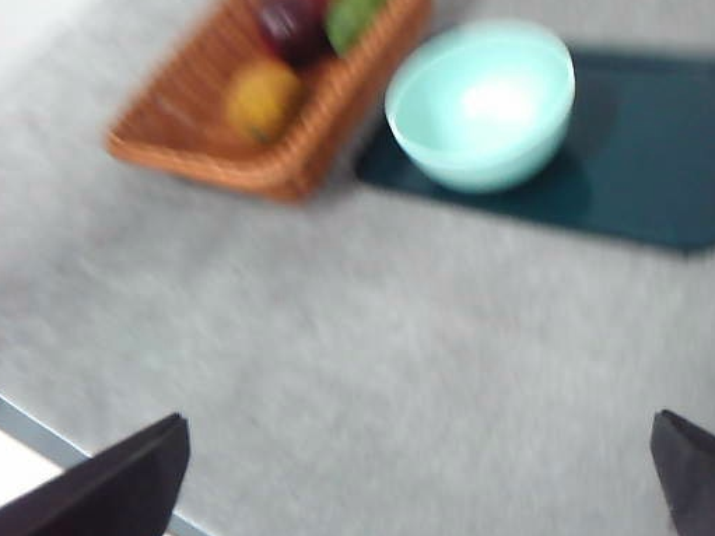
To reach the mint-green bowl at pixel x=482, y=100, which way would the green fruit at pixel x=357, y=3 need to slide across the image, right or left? right
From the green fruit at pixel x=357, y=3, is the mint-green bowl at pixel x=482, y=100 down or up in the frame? down
